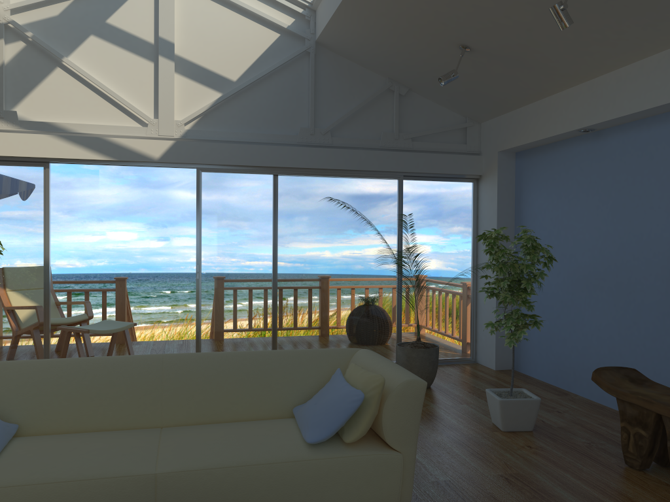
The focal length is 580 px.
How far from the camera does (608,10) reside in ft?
11.9

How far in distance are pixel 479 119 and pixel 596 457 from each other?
3.67 meters

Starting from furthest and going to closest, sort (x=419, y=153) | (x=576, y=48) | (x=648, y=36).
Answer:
(x=419, y=153) → (x=576, y=48) → (x=648, y=36)

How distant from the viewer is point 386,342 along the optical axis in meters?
5.95

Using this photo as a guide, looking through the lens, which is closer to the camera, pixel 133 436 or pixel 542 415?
pixel 133 436

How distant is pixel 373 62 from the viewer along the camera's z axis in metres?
5.66

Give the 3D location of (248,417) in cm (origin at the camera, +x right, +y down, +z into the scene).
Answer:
(-46, 89, 309)

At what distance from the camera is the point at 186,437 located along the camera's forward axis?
2.75 m

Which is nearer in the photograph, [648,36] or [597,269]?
[648,36]

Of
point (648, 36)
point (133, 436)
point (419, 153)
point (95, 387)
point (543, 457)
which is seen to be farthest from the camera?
point (419, 153)

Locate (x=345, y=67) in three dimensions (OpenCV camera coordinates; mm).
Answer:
(108, -1841, 5820)

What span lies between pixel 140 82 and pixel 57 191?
21.7 ft

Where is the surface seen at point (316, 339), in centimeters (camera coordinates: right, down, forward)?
(-19, 88, 576)

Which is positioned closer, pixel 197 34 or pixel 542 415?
pixel 542 415

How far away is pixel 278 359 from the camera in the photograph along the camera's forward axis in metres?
3.27

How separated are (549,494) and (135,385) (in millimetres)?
2198

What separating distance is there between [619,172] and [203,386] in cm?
346

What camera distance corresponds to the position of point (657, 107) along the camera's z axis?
388cm

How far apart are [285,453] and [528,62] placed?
3.57m

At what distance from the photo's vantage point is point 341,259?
19.1 feet

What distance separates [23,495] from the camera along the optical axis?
225 cm

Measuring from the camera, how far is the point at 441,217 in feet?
20.1

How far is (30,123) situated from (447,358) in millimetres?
4602
